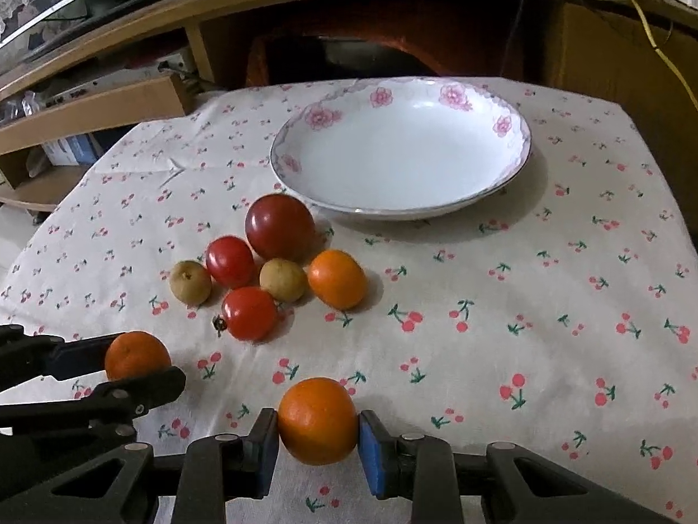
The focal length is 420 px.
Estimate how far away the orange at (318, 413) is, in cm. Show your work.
Physical size ≈ 3.0 cm
Endpoints: (318, 377), (318, 465)
Apparent size = 465 - 377 = 88 px
Depth = focal length * physical size / apparent size = 420 * 3.0 / 88 = 14.3 cm
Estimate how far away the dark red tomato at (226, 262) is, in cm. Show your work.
Physical size ≈ 2.9 cm
Endpoints: (206, 269), (252, 255)
Apparent size = sqrt((252 - 206)^2 + (269 - 255)^2) = 48 px
Depth = focal length * physical size / apparent size = 420 * 2.9 / 48 = 25.4 cm
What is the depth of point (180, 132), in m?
0.414
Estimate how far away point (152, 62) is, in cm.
43.3
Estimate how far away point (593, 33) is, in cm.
26.6
